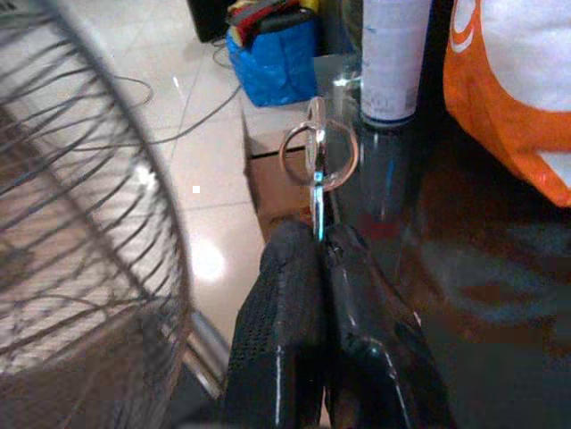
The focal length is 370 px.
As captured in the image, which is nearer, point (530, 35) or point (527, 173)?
point (530, 35)

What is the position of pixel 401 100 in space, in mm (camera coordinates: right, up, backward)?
(123, 124, -392)

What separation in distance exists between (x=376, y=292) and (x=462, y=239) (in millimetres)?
274

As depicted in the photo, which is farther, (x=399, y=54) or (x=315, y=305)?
(x=399, y=54)

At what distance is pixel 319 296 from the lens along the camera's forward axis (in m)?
0.068

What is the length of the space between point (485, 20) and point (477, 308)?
21.0 centimetres

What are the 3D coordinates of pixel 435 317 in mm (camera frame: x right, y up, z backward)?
(108, -75, -264)

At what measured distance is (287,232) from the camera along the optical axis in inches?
3.39

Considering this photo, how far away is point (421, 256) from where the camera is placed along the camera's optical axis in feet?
0.987

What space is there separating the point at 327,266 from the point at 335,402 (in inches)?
1.00

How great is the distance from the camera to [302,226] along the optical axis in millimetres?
90

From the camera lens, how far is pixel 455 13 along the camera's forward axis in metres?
0.299

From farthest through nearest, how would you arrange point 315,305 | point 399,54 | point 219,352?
point 219,352
point 399,54
point 315,305

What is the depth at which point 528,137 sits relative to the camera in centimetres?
27.4

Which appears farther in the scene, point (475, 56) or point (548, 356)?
point (475, 56)

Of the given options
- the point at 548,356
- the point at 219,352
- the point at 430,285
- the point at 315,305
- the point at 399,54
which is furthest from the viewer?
the point at 219,352

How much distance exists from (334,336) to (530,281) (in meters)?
0.272

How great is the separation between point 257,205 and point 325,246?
0.768 meters

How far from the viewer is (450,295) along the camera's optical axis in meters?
0.274

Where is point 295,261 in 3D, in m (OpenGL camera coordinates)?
(0.002, -0.009, -0.075)

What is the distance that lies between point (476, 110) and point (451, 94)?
0.037 metres

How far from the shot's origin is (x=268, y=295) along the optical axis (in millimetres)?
68

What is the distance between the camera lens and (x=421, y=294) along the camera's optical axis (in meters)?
0.278
